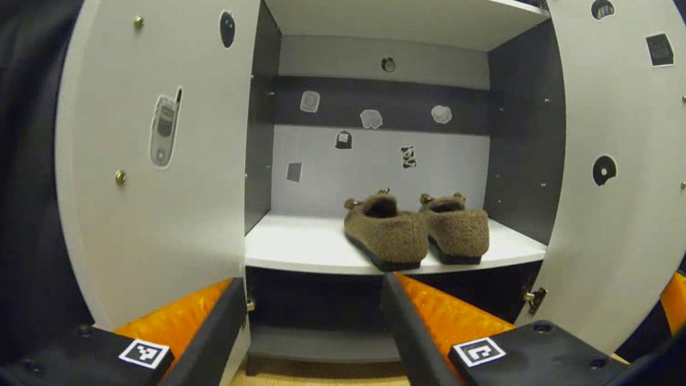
Measured from the camera, the point at (160, 59) is 14.1 cm away.
The point at (108, 333) appears at a camera distance of 6.9 cm.
The depth of the point at (170, 114) is 16.8 cm.
Depth-wise, of the point at (222, 13) and the point at (294, 142), the nearer is the point at (222, 13).
